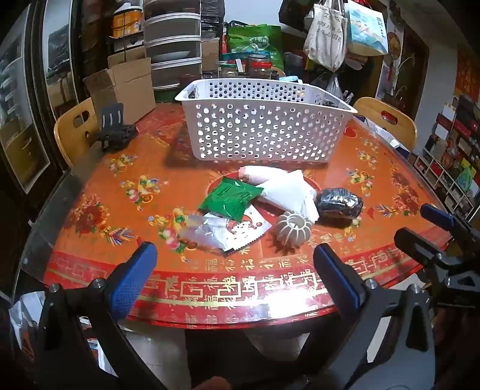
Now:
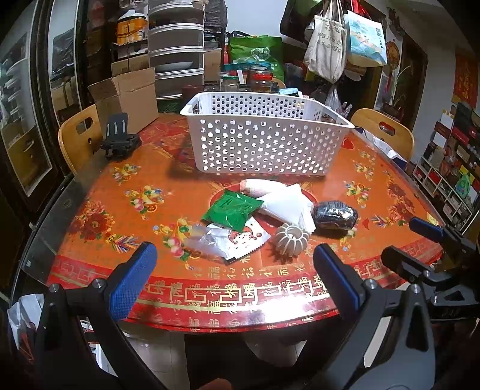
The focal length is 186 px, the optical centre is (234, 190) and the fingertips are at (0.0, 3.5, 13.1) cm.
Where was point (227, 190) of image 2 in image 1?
[225, 178]
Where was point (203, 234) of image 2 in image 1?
[200, 224]
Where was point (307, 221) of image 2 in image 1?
[309, 210]
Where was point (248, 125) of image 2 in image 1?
[246, 110]
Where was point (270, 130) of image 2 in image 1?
[269, 114]
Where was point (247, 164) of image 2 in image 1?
[246, 151]
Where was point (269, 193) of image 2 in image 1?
[269, 180]
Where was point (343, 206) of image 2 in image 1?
[348, 194]
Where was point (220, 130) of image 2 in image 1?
[217, 116]
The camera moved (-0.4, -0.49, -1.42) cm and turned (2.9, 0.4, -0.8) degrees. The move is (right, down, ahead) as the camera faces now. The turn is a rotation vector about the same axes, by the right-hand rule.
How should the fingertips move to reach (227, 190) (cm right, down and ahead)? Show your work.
Same point in image 1: (225, 178)
Lens distortion: small
Without the rotation = (225, 178) rotated by (-2.9, -0.4, 0.8) degrees = (224, 187)
Shift in x = 224 - 227 = -3 px, too small to triangulate
Estimated depth ≈ 29.7 cm
Right of the camera = (x - centre x) * depth / focal length = (227 - 234) * 29.7 / 186 = -1.1 cm
Down from the camera = (y - centre y) * depth / focal length = (190 - 190) * 29.7 / 186 = 0.0 cm
From the fingertips = (right, down, depth) - fingertips = (-1.1, 0.0, 29.7) - (0.0, 3.5, 13.1) = (-1.1, -3.5, 16.6) cm
Is that point where the fingertips would close? no
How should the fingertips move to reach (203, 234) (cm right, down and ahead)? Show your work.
Same point in image 1: (200, 224)
Lens distortion: small
Without the rotation = (200, 224) rotated by (-2.9, -0.4, 0.8) degrees = (198, 233)
Shift in x = 198 - 203 = -5 px, too small to triangulate
Estimated depth ≈ 23.7 cm
Right of the camera ≈ -4.1 cm
Down from the camera ≈ 5.8 cm
From the fingertips = (right, down, depth) - fingertips = (-4.1, 5.8, 23.7) - (0.0, 3.5, 13.1) = (-4.1, 2.3, 10.6) cm
Is that point where the fingertips would close? no
